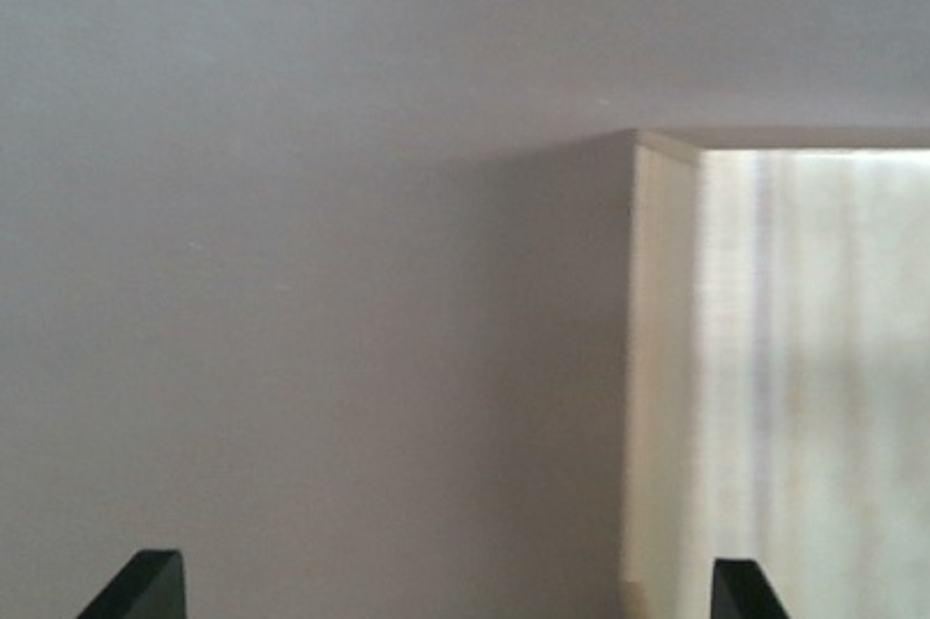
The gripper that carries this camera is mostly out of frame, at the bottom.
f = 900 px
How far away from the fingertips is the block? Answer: Approx. 33.9 cm.
